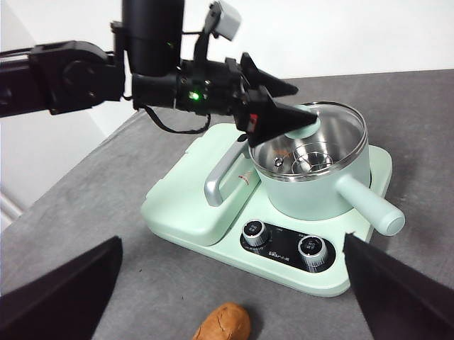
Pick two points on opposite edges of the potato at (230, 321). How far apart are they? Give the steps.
Actual span ≈ 5.9 cm
Edges: (203, 321), (250, 321)
Span in the image = 250 − 203 = 47 px
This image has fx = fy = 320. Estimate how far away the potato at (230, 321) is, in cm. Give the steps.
Distance from the camera = focal length × actual span ÷ span in the image = 320 × 5.9 ÷ 47 = 40.2 cm
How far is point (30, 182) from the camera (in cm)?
136.8
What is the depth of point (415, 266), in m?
0.405
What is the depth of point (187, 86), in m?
0.341
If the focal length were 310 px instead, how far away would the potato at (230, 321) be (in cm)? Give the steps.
Distance from the camera = focal length × actual span ÷ span in the image = 310 × 5.9 ÷ 47 = 38.9 cm
